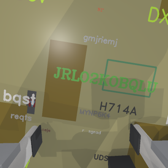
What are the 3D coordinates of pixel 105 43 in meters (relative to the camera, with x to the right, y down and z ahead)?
(0.025, -0.045, 0.136)

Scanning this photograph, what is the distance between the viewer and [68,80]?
0.465ft

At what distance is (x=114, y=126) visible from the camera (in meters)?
0.15

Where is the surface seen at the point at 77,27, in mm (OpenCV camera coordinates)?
(-7, -63, 134)

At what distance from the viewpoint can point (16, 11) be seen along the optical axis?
133 mm

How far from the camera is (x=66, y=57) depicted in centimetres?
13.8

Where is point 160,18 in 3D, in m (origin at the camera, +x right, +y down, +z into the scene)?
(0.086, -0.072, 0.131)

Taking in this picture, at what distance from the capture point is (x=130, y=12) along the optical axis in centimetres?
13.1

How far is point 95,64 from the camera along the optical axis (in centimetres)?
13.9

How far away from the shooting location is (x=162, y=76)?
5.49 inches

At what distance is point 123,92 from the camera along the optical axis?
0.14 meters

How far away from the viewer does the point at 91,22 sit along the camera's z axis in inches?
5.23
